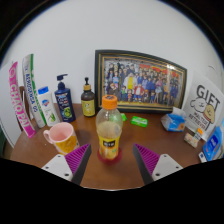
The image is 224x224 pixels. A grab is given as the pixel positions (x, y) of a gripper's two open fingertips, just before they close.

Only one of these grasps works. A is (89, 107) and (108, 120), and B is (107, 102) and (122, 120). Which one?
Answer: B

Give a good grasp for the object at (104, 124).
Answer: [[95, 113], [123, 113]]

